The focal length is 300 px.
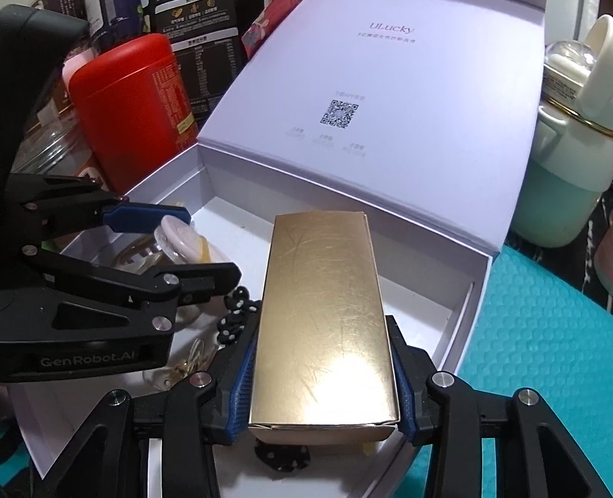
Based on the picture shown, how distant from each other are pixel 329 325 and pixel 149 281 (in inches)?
2.76

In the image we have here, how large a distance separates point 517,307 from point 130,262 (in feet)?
0.82

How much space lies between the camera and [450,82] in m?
0.14

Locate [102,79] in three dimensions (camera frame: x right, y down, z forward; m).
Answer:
(-0.156, -0.125, 0.157)

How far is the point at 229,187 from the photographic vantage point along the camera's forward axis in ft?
0.75

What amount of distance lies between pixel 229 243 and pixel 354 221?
11.6cm

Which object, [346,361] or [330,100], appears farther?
[330,100]

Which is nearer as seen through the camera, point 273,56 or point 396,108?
point 396,108

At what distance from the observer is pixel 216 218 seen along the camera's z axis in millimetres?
234

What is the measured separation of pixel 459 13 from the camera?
147 millimetres

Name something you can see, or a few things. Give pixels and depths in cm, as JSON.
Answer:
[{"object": "teal mat", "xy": [545, 372], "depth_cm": 12.3}, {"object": "mint bottle", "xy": [569, 165], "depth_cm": 13.0}, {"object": "long gold box", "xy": [323, 300], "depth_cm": 9.9}]

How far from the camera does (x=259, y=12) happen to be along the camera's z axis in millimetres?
212

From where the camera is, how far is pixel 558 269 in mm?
180

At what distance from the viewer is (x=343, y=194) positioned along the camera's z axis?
157 mm

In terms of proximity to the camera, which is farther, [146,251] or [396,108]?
[146,251]

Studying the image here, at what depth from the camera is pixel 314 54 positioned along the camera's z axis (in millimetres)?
186

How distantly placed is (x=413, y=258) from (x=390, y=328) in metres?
0.07

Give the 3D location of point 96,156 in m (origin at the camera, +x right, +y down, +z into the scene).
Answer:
(-0.186, -0.080, 0.205)
